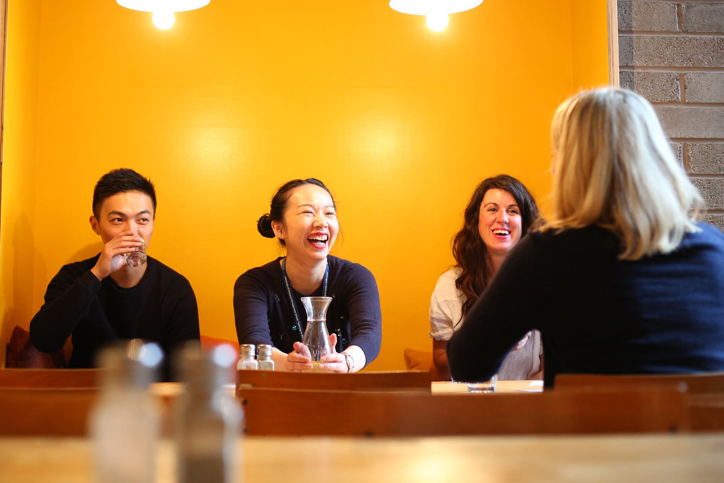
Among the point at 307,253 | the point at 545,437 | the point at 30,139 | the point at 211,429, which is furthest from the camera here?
the point at 30,139

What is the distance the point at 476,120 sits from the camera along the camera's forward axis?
12.0ft

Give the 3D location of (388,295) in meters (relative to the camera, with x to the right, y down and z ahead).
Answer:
(0.14, 0.28, 3.58)

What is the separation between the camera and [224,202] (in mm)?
3562

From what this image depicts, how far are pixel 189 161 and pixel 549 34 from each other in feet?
6.75

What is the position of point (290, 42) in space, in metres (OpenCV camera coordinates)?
(-0.38, -1.05, 3.60)

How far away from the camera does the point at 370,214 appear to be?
3.62 metres

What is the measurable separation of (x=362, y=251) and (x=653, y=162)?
2.29 metres

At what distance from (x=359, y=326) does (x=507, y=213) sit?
0.86 metres

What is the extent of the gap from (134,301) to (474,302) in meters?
1.43

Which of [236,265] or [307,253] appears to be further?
[236,265]

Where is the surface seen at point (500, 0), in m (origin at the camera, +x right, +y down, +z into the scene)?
(0.75, -1.31, 3.68)

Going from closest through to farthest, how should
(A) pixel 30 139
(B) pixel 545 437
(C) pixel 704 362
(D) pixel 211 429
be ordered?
1. (D) pixel 211 429
2. (B) pixel 545 437
3. (C) pixel 704 362
4. (A) pixel 30 139

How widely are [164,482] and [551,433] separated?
577 mm

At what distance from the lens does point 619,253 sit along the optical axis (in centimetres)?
130

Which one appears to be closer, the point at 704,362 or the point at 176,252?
the point at 704,362

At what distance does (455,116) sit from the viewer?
3662mm

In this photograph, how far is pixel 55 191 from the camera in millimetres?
3447

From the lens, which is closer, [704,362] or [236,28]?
[704,362]

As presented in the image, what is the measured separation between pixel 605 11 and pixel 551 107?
62 centimetres

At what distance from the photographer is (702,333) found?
1286 mm

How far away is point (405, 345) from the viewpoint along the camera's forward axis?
358 cm

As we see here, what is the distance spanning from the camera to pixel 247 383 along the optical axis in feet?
4.45
